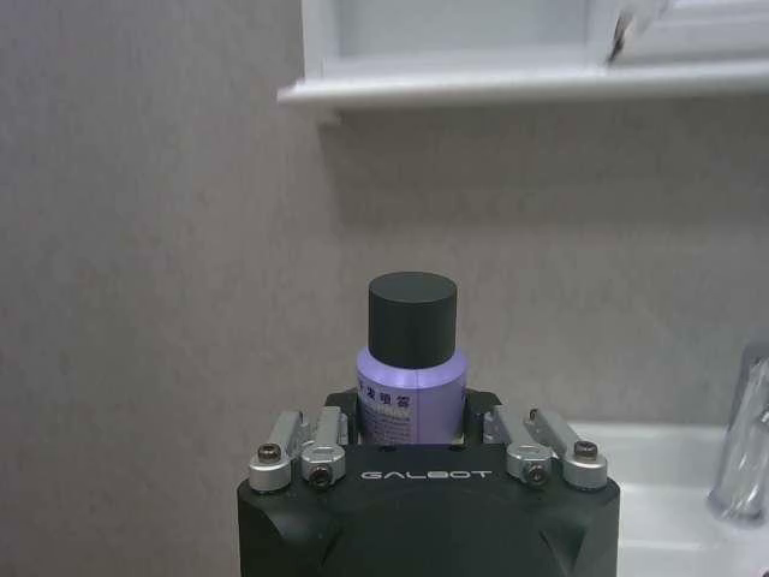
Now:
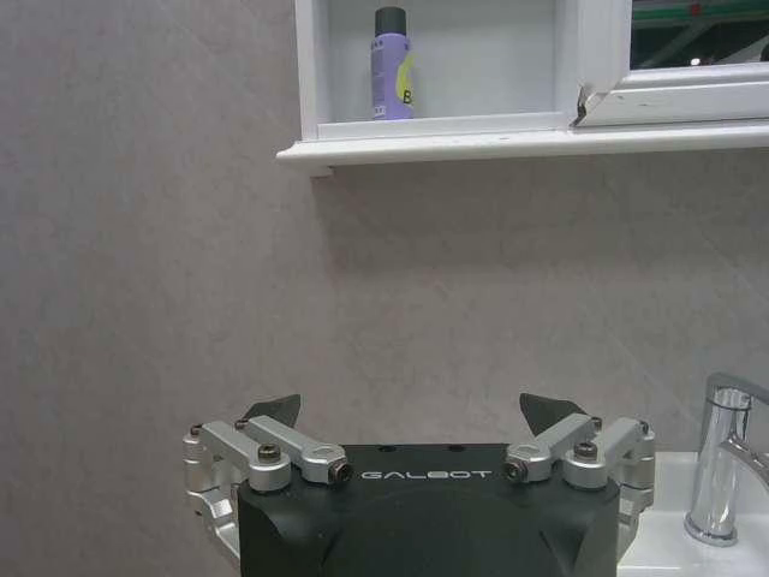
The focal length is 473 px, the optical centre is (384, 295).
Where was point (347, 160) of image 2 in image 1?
[353, 103]
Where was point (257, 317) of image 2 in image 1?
[260, 276]
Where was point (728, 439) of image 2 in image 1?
[762, 417]
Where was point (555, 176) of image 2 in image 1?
[585, 124]
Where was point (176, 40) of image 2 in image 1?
out of view
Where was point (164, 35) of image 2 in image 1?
out of view
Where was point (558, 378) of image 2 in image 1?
[577, 346]
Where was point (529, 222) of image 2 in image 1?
[553, 177]
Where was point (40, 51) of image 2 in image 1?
out of view
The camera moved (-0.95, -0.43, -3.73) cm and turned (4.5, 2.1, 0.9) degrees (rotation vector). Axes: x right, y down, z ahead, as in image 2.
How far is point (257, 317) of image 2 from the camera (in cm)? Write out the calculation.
In image 1: (260, 276)
Lens distortion: small
Without the rotation = (260, 276) rotated by (-4.5, -2.1, -0.9) degrees = (241, 315)
Parallax in x = 241 - 257 = -16 px
Pixels from centre = 241 - 384 = -143 px
Depth = (focal length · move right - pixels from centre · move ahead) / parallax = (473 · (-0.95) - (-143) · (-3.73)) / (-16) = (-449.35 - 533.39) / (-16) = -982.74 / (-16) = 61.4 cm
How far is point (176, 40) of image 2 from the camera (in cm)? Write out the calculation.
In image 1: out of view, so can't triangulate
Depth by eye ≈ 56.0 cm
